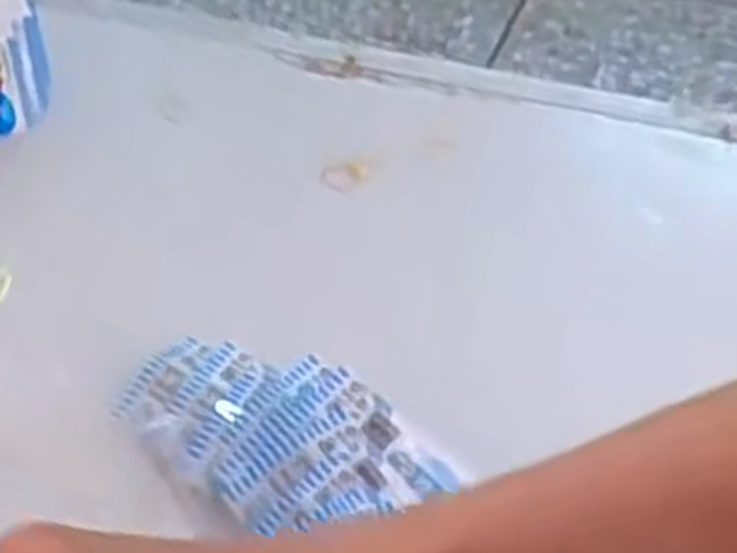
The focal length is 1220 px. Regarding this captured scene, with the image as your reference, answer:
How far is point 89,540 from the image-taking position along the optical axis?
0.299 metres

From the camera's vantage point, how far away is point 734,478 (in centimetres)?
34.6

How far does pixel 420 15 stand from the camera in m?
2.350

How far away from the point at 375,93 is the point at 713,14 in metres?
1.960

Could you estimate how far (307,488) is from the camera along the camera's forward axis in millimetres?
505

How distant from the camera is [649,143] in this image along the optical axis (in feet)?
2.512

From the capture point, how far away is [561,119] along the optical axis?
0.771 metres

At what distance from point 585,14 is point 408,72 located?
5.716 ft

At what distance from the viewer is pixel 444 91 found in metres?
0.795

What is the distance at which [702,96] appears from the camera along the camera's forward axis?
2.344 m

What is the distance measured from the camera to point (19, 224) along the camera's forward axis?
77.8 centimetres

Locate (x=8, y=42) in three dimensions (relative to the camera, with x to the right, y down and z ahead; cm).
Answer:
(-21.1, -13.7, 71.5)

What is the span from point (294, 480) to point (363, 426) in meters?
0.040

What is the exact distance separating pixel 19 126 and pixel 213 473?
0.322 meters

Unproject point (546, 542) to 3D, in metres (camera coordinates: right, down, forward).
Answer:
(0.048, 0.071, 0.326)

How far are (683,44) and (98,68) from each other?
1.925 meters

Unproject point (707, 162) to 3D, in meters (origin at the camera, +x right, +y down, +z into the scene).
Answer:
(0.209, -0.070, 0.765)

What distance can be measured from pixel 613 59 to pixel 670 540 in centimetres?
213.1
